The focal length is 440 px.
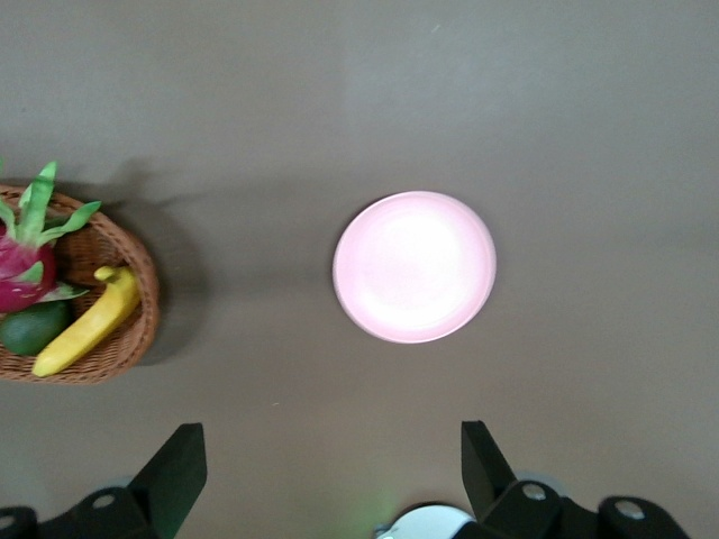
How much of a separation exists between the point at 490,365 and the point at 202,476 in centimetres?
52.2

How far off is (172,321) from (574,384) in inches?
22.42

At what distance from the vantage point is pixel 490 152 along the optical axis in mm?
515

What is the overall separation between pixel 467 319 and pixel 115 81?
509 mm

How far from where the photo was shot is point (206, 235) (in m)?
0.551

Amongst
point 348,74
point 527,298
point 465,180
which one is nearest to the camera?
point 348,74

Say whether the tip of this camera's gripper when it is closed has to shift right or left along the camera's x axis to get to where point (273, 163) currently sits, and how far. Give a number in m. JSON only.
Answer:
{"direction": "left", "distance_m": 0.096}

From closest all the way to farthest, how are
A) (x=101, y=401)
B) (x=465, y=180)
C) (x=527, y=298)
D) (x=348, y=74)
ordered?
(x=348, y=74), (x=465, y=180), (x=527, y=298), (x=101, y=401)

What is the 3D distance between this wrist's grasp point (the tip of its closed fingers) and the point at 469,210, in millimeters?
406

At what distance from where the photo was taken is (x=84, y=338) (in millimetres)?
528

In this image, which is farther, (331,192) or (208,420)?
(208,420)

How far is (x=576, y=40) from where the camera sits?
0.477 m

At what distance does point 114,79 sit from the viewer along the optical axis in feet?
1.618

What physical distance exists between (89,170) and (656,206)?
69.9cm

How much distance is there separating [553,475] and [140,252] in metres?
0.675

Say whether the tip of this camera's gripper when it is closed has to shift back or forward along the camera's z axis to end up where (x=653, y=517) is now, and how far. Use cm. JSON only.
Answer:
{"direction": "back", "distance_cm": 7.2}

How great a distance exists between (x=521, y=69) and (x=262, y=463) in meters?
0.646

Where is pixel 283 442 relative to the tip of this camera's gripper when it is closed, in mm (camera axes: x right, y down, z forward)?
(-108, 199, 489)

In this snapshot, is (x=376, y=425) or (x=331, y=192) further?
(x=376, y=425)

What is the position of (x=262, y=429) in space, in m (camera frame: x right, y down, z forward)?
(-0.149, 0.236, 0.645)

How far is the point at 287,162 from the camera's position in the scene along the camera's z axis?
521 mm

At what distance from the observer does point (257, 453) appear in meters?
0.660

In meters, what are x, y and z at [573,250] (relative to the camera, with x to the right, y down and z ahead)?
(0.270, -0.026, 0.553)

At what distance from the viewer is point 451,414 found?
0.634 metres

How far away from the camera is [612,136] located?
0.508m

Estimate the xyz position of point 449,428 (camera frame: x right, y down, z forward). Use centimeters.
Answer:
(13.0, 23.3, 64.1)

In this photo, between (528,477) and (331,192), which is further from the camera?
(528,477)
